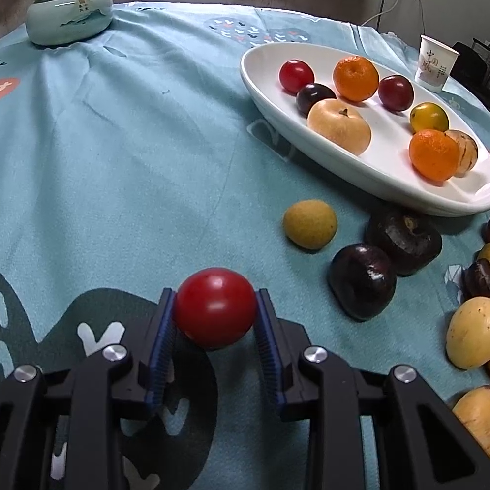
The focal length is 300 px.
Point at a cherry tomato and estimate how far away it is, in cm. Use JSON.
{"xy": [214, 312], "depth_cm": 10.2}
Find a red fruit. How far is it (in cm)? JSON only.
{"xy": [395, 90], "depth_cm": 24.7}
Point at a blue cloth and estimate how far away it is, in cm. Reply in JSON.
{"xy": [124, 164], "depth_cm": 17.8}
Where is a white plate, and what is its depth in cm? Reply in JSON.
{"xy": [263, 59], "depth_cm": 25.3}
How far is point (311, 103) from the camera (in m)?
0.211
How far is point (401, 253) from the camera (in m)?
0.135
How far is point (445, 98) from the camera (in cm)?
35.4
